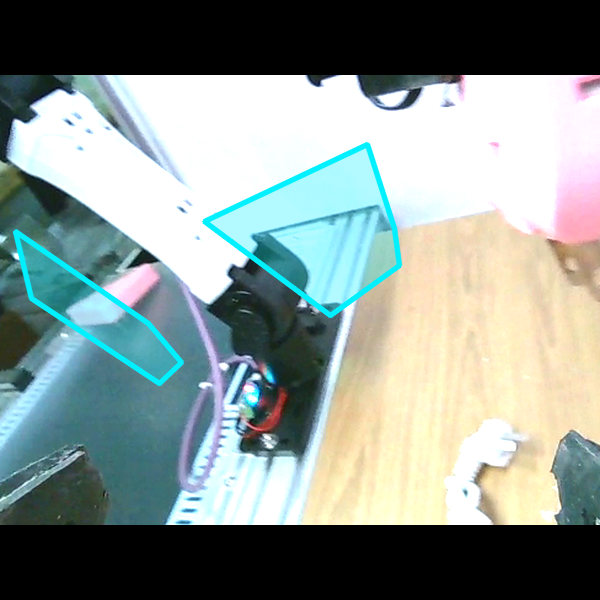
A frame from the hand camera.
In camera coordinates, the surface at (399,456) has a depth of 39 centimetres.
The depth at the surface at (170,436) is 52 centimetres.
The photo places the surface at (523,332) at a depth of 43 centimetres.
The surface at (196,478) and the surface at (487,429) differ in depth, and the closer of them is the surface at (487,429).
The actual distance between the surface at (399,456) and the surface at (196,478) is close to 20 centimetres.
